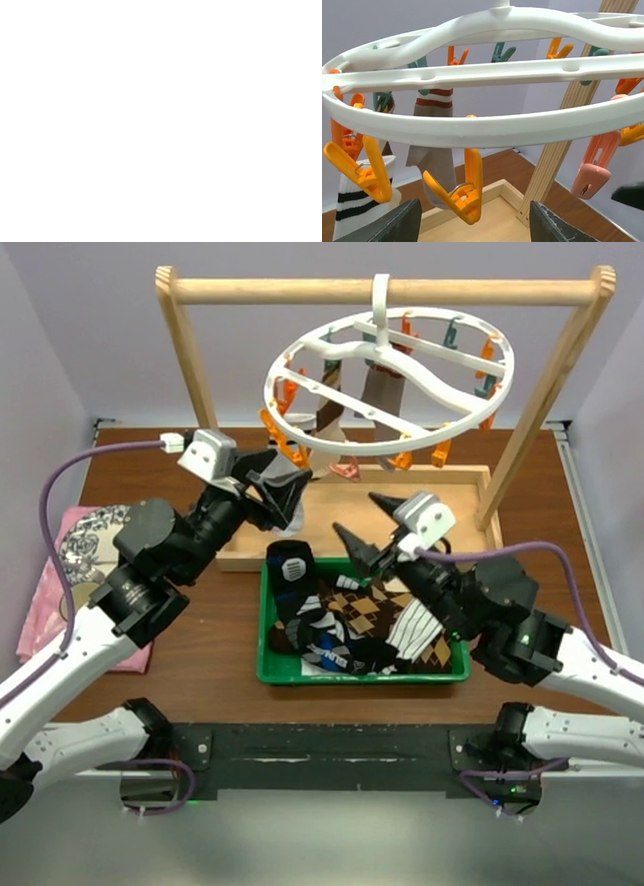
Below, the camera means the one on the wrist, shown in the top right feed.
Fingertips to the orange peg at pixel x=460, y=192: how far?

22 millimetres

